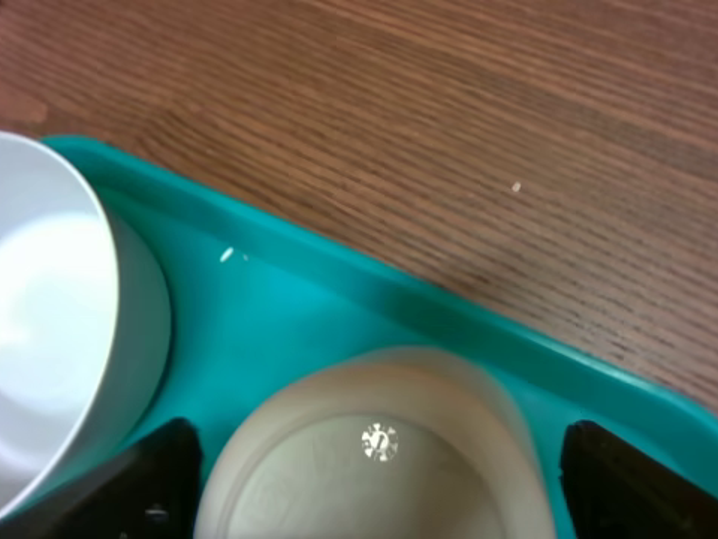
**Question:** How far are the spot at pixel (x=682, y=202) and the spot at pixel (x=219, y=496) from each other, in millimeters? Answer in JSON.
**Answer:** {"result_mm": 163}

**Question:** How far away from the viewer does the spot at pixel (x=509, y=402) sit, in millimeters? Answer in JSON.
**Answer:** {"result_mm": 149}

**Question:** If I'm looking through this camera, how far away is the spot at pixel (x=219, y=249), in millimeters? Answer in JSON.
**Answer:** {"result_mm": 181}

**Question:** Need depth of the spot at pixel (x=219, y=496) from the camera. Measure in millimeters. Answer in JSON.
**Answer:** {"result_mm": 78}

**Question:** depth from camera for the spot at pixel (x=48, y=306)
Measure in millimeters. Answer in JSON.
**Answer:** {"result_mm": 185}

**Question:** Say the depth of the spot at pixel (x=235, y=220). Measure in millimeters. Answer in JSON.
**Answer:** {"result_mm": 172}

